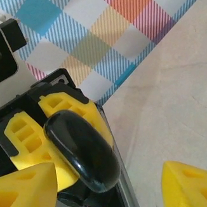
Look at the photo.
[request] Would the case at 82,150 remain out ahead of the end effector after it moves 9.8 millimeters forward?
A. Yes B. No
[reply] A
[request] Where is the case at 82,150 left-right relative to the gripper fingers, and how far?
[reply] 11 millimeters to the left.
